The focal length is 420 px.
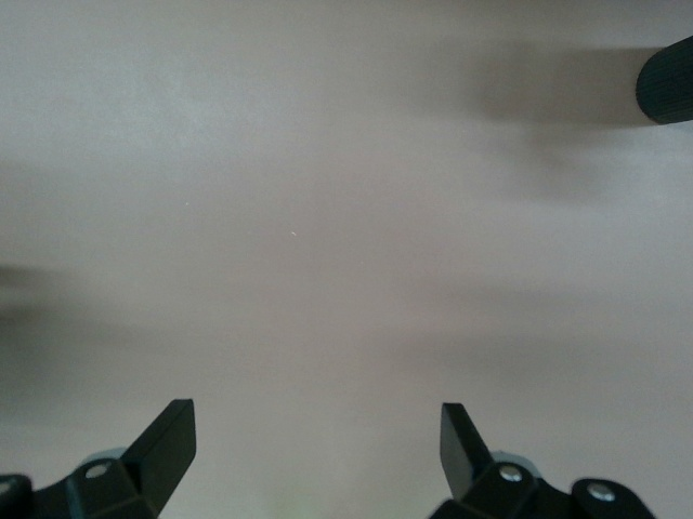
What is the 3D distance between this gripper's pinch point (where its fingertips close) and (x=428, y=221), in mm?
437

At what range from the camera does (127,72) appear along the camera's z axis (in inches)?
20.97

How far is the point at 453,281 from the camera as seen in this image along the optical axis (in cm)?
58.5

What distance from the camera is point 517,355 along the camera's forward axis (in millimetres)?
604

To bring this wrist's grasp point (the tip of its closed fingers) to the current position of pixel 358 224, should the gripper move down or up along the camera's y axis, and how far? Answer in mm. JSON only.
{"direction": "up", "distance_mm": 110}

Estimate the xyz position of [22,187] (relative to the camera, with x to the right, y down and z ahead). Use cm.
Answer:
(-44.3, -10.0, 56.2)

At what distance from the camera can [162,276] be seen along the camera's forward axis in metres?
0.59

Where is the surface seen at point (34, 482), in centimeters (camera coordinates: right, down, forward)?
(-49.3, 34.8, 65.1)

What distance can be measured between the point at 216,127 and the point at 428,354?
42.8cm

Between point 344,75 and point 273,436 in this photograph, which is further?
point 273,436

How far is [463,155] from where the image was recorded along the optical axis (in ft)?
1.81

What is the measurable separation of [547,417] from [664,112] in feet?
1.44

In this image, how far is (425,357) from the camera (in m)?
0.61

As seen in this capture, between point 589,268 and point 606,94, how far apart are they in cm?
23.0

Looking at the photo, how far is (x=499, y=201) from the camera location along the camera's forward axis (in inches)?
22.13

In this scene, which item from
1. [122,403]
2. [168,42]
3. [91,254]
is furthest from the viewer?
[122,403]

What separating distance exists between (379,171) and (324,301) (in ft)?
0.64

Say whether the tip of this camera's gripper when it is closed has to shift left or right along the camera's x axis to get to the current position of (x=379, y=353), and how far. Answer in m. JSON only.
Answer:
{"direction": "right", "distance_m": 0.054}

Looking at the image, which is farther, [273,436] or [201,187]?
[273,436]

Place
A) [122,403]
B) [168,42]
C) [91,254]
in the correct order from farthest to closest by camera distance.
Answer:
[122,403]
[91,254]
[168,42]

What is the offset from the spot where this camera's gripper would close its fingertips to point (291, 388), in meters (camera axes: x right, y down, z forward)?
(-0.074, 0.129, 0.454)

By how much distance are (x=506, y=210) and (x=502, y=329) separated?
17.0 cm

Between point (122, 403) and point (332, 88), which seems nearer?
point (332, 88)

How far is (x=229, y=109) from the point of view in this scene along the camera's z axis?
0.54 metres

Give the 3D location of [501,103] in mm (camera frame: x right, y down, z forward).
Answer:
(197, -204, 537)

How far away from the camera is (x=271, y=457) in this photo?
2.103 feet

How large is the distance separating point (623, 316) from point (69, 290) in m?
0.79
